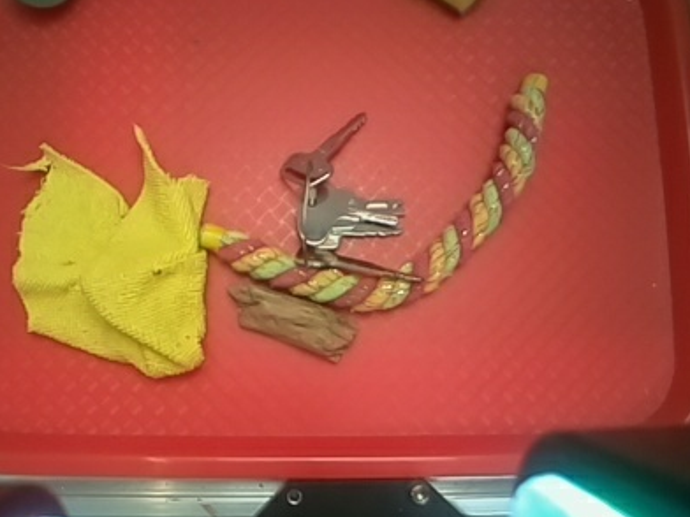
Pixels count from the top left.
**Question:** Estimate how far from the lens the keys at pixel (335, 206) is. [mm]
**Answer:** 293 millimeters

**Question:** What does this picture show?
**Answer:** A red tray holds a yellow cloth, a bunch of keys, a multicoloured twisted rope-like item and a rough brown piece that looks like wood or bark.

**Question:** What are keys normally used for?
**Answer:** Opening locks

**Question:** Has pixel (250, 53) got more than 200 millimeters of space between it and the camera? Reply YES or NO.
**Answer:** YES

**Question:** Find the depth of pixel (256, 153). [mm]
**Answer:** 298 millimeters

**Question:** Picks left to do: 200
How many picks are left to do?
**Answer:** There are 200 picks left to do.

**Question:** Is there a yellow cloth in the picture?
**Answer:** Yes, there is a yellow cloth in the picture.

